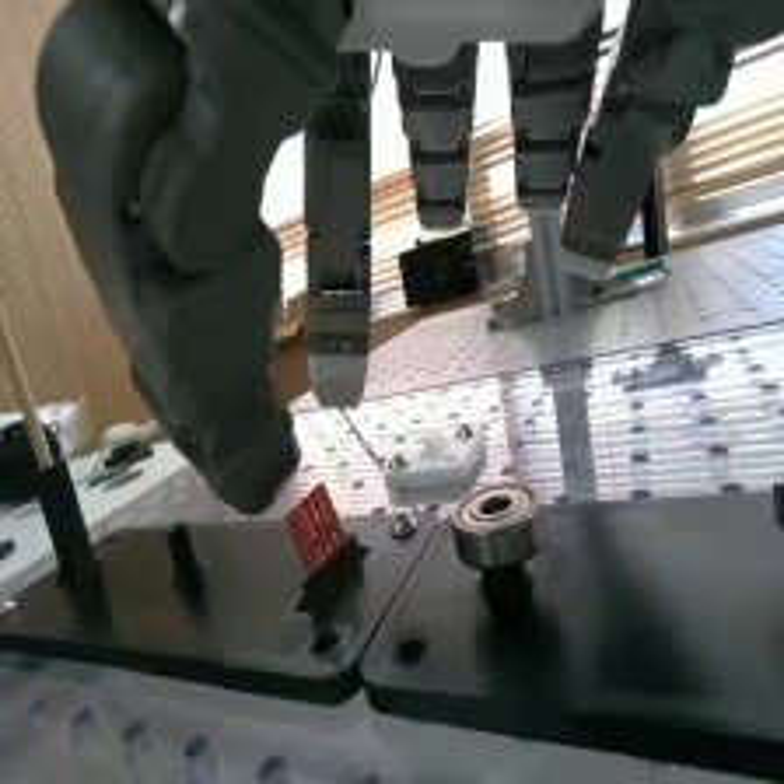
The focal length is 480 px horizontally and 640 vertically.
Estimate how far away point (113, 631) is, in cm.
16.3
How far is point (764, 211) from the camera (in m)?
2.312
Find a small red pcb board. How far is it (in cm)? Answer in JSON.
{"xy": [313, 523], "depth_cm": 14.9}
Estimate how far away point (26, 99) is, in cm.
241.8
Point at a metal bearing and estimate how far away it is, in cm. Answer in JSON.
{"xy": [495, 526], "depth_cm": 11.4}
